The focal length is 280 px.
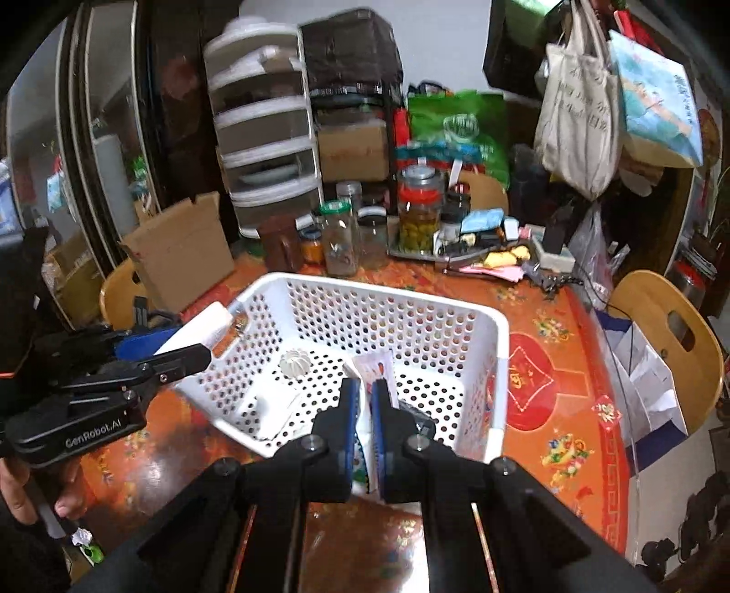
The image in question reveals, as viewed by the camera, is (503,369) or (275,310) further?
(275,310)

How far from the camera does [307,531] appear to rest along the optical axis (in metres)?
0.220

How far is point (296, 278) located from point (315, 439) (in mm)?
294

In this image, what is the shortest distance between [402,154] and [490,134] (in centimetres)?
34.0

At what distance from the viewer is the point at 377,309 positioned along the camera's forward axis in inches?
13.18

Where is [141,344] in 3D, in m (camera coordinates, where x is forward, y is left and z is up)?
(0.151, 0.154, -0.022)

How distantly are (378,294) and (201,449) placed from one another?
1.007 feet

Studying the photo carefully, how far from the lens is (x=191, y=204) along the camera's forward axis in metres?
0.480

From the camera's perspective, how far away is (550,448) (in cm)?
25.4

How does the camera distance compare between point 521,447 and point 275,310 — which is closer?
point 521,447

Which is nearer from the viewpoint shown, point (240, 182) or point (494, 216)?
point (494, 216)

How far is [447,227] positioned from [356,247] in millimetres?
215

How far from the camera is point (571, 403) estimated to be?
29.2 cm

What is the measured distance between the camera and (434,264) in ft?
1.895

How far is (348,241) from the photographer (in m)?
0.525

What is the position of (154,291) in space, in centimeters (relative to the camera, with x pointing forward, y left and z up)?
(46.5, 42.9, 4.6)

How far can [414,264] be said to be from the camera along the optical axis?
0.585 metres
